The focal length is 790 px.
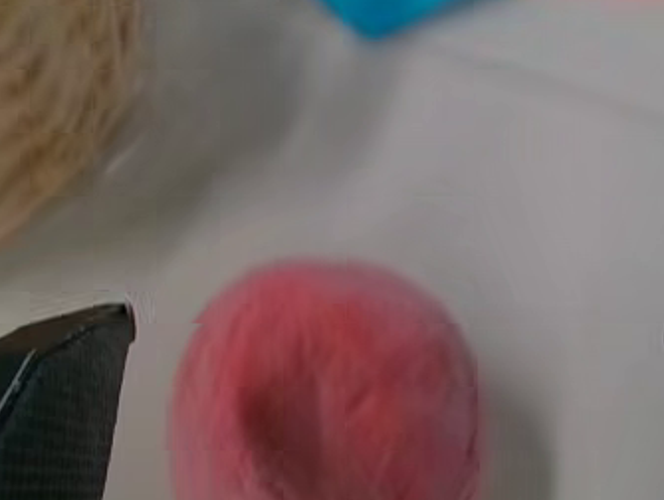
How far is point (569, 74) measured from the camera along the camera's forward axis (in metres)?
0.283

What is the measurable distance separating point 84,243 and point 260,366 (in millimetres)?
103

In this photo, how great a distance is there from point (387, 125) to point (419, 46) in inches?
1.96

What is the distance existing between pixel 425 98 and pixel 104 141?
0.107 metres

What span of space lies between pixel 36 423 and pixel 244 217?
16.0cm

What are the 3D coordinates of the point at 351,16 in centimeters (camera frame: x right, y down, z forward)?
(0.8, -8.7, 29.9)

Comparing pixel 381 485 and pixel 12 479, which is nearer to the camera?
pixel 12 479

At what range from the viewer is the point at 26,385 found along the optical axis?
0.070 metres

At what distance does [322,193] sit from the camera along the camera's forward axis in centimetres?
23.6

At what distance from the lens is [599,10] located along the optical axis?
0.315 metres

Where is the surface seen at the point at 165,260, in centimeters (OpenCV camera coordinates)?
(-4.6, 0.3, 21.6)

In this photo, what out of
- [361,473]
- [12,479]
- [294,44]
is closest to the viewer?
[12,479]

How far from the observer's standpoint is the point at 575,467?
0.561ft

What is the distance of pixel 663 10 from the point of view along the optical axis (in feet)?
1.039

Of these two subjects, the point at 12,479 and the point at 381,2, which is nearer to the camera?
the point at 12,479

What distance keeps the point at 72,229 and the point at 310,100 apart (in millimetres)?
92

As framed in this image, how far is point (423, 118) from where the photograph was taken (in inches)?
10.37

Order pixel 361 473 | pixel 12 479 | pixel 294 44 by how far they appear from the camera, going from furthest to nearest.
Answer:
pixel 294 44 > pixel 361 473 > pixel 12 479

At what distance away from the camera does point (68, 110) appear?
0.218 m

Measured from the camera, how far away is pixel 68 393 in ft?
0.256

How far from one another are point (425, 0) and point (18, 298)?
19.2 cm

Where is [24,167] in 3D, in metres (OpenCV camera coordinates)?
(-0.082, -0.022, 0.210)
